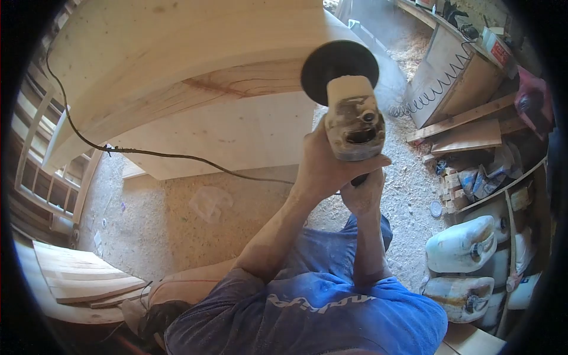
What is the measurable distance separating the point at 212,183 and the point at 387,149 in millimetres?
1118

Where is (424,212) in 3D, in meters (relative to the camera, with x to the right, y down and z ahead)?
(0.858, 0.233, 0.847)

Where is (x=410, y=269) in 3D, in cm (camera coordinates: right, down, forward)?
(72.4, 54.5, 74.7)

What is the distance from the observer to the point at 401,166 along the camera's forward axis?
38.23 inches

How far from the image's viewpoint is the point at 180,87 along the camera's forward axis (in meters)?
0.21

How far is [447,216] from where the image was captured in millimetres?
799

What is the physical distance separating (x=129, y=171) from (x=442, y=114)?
2301 mm

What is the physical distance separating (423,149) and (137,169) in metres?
2.06

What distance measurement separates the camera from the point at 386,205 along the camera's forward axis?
903 mm

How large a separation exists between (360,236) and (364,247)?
1.01 inches

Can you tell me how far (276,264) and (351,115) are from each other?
283mm

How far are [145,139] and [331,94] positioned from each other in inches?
31.01

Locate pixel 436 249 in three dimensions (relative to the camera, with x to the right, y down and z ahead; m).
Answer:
(0.814, 0.402, 0.647)

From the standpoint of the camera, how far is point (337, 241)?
1.970 ft

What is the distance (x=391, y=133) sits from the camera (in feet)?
3.53

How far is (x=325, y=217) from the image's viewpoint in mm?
939

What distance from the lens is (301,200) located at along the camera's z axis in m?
0.27

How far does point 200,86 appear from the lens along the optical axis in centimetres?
21.4
